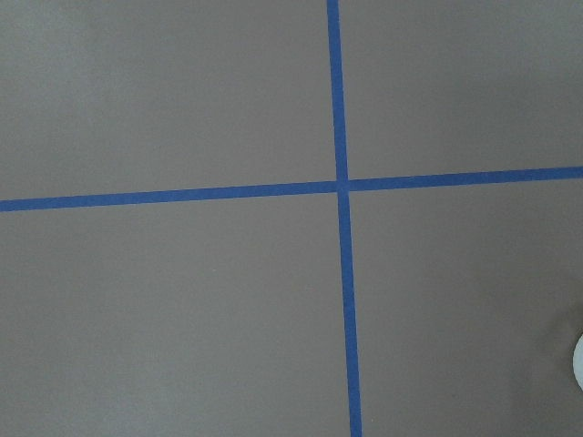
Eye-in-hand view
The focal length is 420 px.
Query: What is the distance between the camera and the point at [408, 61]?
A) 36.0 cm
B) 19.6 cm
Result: A) 36.0 cm
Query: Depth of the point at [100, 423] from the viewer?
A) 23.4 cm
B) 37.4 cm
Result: B) 37.4 cm
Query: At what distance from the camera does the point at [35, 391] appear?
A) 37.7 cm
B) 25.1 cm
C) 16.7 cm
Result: A) 37.7 cm
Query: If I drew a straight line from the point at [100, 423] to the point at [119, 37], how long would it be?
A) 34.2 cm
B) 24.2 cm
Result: A) 34.2 cm
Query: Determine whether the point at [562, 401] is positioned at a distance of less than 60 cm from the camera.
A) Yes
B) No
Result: A) Yes
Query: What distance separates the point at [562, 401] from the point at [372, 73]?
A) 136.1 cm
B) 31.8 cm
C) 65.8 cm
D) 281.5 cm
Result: B) 31.8 cm
